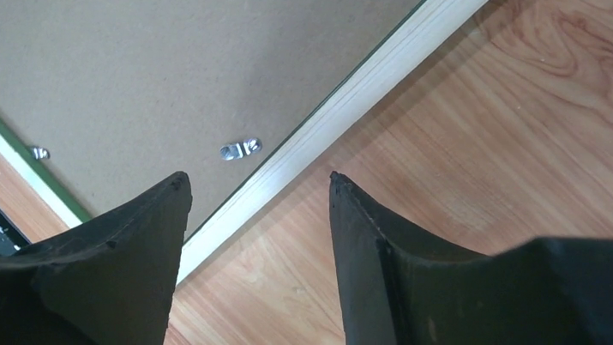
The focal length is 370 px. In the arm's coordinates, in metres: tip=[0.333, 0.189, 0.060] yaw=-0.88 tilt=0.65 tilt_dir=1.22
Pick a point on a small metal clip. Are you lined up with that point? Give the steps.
Small metal clip: pixel (240, 148)
Spot straight below the gripper: (285, 151)
Error right in the picture ~ -0.026 m
Error up in the picture ~ -0.003 m
Picture right, in the arm's axes = (cos(yaw), sin(yaw)) = (cos(-0.88), sin(-0.88)) = (0.637, -0.771)
Picture up, in the arm's axes = (-sin(yaw), cos(yaw)) = (0.771, 0.637)
Move = error right * picture right + error up * picture up = -0.026 * (0.637, -0.771) + (-0.003) * (0.771, 0.637) = (-0.019, 0.018) m
New position = tip + move = (0.333, 0.189) + (-0.019, 0.018) = (0.314, 0.207) m
Length of the move = sqrt((-0.019)**2 + 0.018**2) = 0.026 m
Lined up (within 0.02 m)? 0.026 >= 0.02, so no
